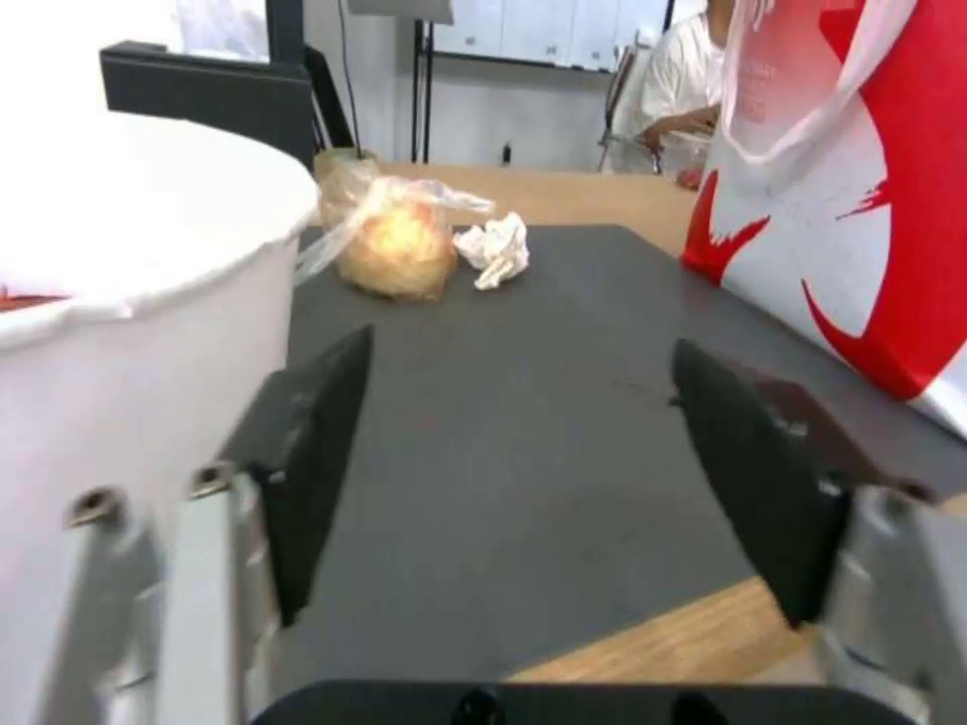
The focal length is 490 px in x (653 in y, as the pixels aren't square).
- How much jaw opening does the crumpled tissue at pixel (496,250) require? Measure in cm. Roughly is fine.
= 5
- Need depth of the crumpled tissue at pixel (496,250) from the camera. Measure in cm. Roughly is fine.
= 41
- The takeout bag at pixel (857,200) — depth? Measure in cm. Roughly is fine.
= 33
